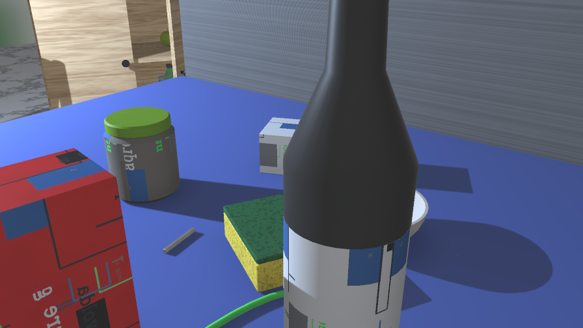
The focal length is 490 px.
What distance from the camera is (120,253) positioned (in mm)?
334

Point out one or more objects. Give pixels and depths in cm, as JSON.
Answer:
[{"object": "jar", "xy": [142, 153], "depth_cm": 57.7}]

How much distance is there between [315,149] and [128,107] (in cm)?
79.1

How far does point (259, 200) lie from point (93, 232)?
0.792 ft

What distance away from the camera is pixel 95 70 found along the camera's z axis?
1.77 meters

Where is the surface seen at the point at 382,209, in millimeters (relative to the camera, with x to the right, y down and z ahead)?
(47, 23, 252)

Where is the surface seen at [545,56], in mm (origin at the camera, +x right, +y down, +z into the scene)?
(371, -157, 716)

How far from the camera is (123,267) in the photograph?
13.33 inches

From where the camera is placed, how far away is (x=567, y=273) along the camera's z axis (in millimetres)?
484

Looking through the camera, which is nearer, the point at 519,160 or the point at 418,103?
the point at 519,160

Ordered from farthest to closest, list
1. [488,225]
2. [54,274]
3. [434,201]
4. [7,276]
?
[434,201], [488,225], [54,274], [7,276]

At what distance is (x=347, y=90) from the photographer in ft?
0.80

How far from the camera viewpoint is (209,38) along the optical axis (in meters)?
1.12

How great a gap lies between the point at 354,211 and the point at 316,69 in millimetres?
749

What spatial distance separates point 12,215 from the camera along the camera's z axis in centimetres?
27.6

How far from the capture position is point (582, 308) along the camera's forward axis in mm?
437

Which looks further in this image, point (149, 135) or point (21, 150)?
point (21, 150)

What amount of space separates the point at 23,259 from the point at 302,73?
764 millimetres
